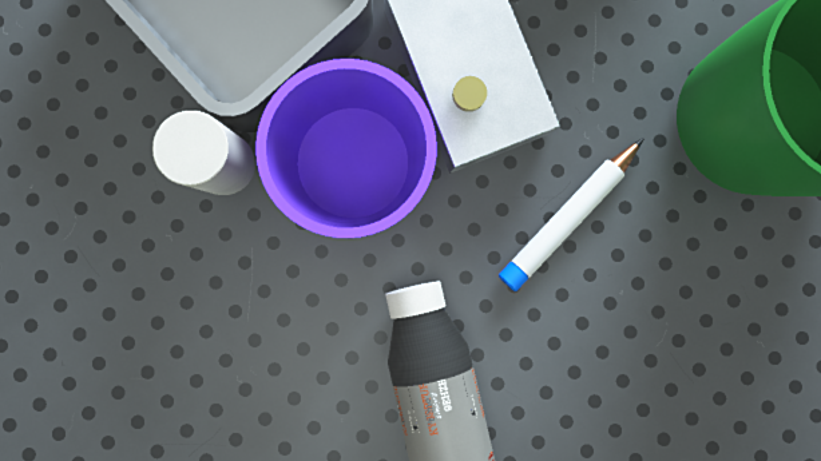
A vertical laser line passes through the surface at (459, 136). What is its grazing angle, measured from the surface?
90°.

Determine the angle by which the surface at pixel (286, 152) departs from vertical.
8°.

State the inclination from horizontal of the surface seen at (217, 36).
0°.

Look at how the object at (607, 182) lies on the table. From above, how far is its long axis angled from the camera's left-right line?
46°.

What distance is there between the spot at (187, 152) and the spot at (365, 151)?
4 inches.

